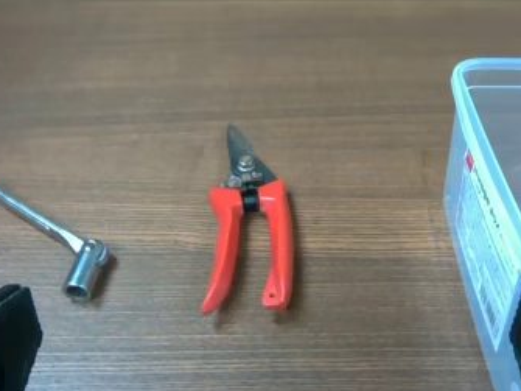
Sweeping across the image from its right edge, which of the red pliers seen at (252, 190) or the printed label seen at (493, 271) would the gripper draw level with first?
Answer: the printed label
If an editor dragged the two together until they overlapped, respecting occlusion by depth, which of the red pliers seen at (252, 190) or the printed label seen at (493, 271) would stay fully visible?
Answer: the printed label
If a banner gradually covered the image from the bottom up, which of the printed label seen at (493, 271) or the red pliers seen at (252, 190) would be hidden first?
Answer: the printed label
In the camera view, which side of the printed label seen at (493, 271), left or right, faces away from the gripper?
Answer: right
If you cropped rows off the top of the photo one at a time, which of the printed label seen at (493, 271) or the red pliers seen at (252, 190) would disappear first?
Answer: the red pliers
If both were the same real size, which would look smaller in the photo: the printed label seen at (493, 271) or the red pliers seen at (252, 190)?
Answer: the red pliers
